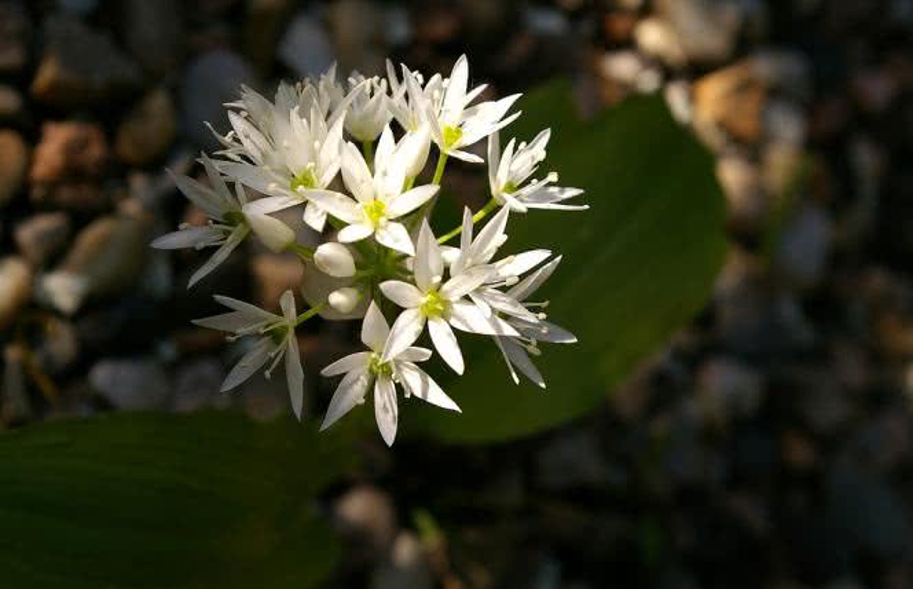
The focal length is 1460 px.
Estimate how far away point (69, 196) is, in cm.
23.9
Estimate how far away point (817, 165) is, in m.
0.32
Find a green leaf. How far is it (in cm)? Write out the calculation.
Location: (601, 264)
Opposite edges: (510, 438), (670, 116)
Size in the image = √((670 − 510)² + (438 − 116)²) = 360 px
True size ≈ 5.7 cm
Depth = focal length × true size ÷ size in the image = 1460 × 5.7 ÷ 360 = 23.1 cm
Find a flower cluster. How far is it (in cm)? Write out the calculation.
Location: (376, 230)
Opposite edges: (219, 139), (574, 337)
Size in the image = √((574 − 219)² + (337 − 139)²) = 406 px
True size ≈ 4.8 cm
Depth = focal length × true size ÷ size in the image = 1460 × 4.8 ÷ 406 = 17.3 cm
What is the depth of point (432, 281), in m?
0.17
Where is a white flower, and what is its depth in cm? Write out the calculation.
Location: (439, 304)
Opposite edges: (422, 220), (462, 372)
Size in the image = √((462 − 422)² + (372 − 220)²) = 157 px
True size ≈ 1.8 cm
Depth = focal length × true size ÷ size in the image = 1460 × 1.8 ÷ 157 = 16.7 cm
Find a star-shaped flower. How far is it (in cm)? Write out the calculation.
Location: (381, 377)
Opposite edges: (325, 368), (458, 408)
Size in the image = √((458 − 325)² + (408 − 368)²) = 139 px
True size ≈ 1.6 cm
Depth = focal length × true size ÷ size in the image = 1460 × 1.6 ÷ 139 = 16.8 cm
